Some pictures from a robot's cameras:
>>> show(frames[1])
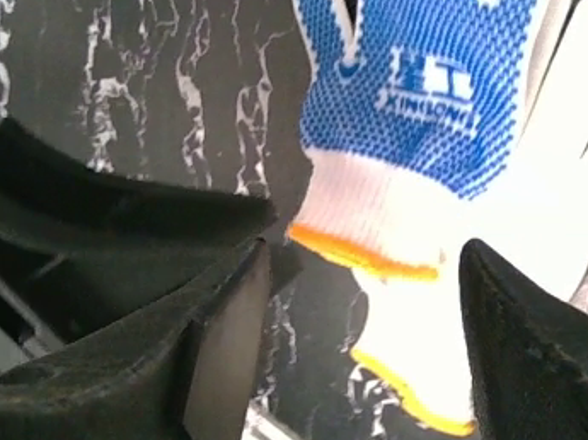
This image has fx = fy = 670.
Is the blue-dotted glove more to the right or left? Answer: Right
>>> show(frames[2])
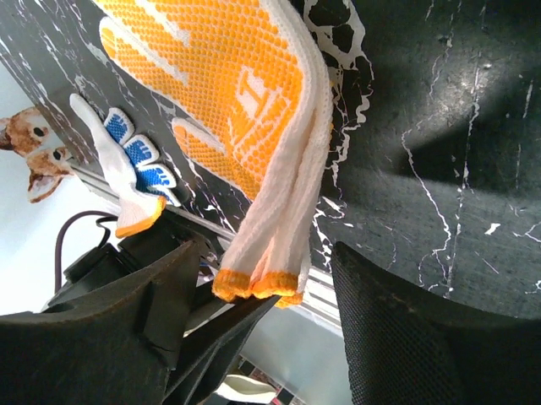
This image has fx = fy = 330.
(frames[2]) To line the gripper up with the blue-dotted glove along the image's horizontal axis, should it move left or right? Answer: Left
